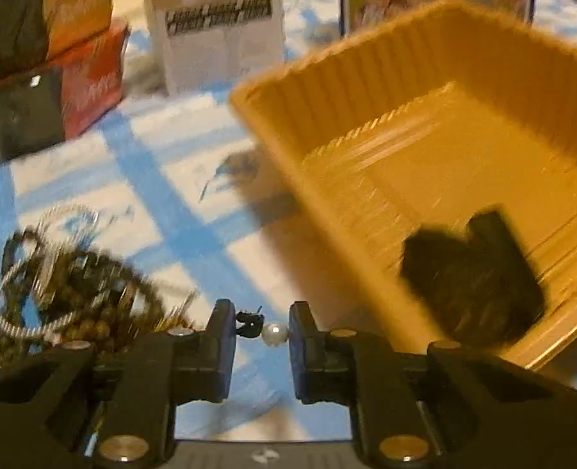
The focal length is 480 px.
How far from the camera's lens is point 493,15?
0.986 ft

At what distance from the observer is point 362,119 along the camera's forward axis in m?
0.350

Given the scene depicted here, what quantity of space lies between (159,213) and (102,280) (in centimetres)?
9.1

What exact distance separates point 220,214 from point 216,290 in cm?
6.7

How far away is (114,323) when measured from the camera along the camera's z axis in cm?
20.5

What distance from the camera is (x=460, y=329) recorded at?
19.5 cm

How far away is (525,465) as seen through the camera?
0.179ft

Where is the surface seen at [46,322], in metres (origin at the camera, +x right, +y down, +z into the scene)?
(-0.129, 0.050, 0.230)

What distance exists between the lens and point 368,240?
0.271m

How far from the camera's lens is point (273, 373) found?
0.684ft

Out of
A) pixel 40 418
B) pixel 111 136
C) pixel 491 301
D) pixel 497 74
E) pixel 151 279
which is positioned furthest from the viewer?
pixel 111 136

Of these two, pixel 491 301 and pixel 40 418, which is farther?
pixel 491 301

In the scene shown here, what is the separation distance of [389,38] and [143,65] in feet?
1.093

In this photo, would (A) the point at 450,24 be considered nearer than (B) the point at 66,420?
No

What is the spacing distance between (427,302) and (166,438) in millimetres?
174

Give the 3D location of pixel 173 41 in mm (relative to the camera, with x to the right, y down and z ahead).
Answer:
(-110, -184, 424)

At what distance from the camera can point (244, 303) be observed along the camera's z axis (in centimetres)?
24.3

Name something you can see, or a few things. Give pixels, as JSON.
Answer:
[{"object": "small pearl earring", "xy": [274, 334]}]
